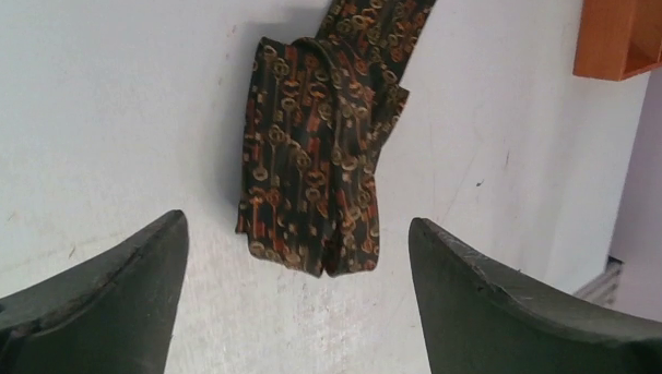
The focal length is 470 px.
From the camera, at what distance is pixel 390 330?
469 mm

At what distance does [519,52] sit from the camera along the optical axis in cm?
45.8

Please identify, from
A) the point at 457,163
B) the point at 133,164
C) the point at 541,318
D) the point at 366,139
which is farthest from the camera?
the point at 457,163

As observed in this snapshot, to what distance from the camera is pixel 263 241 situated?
292mm

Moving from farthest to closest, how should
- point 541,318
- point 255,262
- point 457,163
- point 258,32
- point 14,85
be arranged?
point 457,163
point 255,262
point 258,32
point 14,85
point 541,318

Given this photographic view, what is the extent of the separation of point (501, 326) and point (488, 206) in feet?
1.47

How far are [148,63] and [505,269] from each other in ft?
0.71

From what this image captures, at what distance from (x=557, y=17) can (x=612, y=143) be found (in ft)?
0.85

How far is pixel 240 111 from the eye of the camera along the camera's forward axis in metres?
0.29

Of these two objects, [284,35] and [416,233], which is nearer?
[416,233]

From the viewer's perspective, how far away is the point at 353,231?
0.32 metres

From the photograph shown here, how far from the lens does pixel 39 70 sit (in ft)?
0.71

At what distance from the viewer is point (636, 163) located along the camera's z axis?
755 millimetres

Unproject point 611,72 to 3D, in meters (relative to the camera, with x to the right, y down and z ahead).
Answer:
(0.294, -0.121, 0.504)

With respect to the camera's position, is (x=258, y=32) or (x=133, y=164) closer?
(x=133, y=164)

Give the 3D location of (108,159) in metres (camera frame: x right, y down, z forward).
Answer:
(-0.122, -0.015, 0.251)

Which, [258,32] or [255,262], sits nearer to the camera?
[258,32]

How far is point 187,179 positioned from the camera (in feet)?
0.93

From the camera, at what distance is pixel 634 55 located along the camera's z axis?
53.4 centimetres

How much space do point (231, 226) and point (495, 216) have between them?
1.060ft

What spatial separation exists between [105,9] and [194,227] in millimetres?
138

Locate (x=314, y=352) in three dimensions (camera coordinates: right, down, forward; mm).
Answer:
(-15, 143, 408)

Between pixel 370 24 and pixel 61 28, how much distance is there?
0.626 ft
